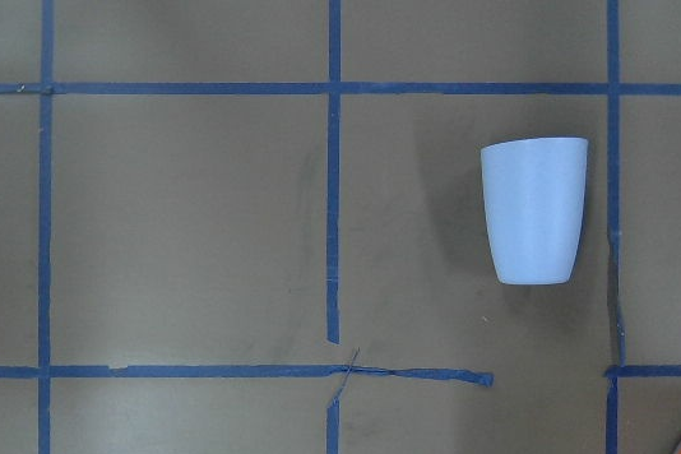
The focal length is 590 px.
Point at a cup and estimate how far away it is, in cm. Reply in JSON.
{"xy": [533, 177], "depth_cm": 43.7}
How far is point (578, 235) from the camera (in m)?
0.46
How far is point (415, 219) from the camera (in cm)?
50.4
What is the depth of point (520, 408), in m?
0.51
